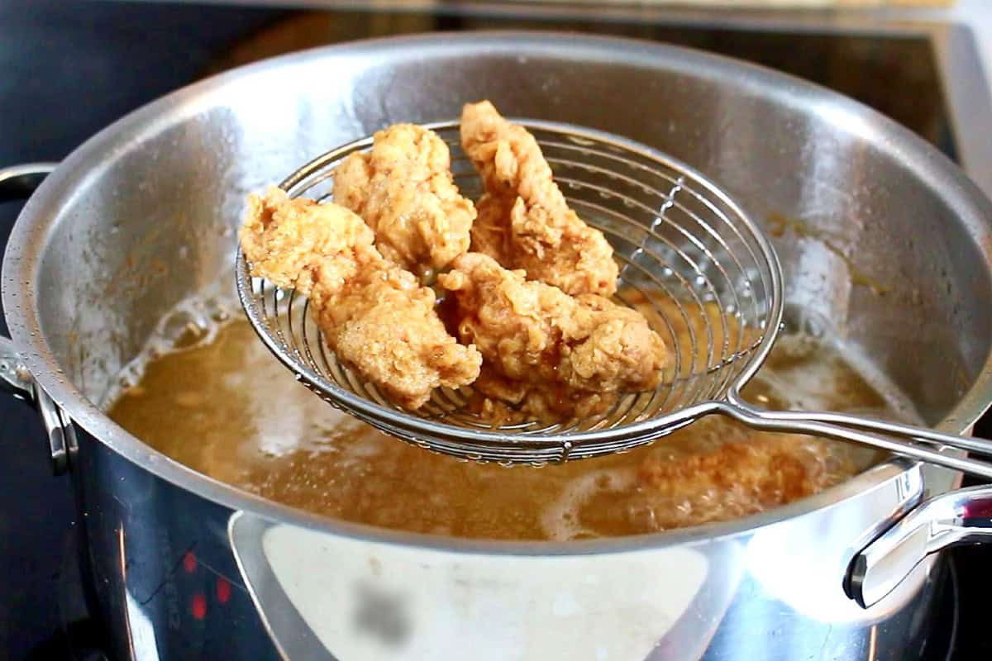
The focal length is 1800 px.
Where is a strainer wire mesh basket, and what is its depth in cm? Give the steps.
Pixel: (656, 278)
Endpoints: (272, 349), (775, 267)
Span in the image = sqrt((775 - 272)^2 + (349 - 267)^2) = 510 px
True span ≈ 14.5 cm
Depth = focal length * true span / span in the image = 1800 * 14.5 / 510 = 51.2 cm
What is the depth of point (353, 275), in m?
0.45
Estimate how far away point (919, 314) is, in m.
0.52
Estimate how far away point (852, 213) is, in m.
0.54
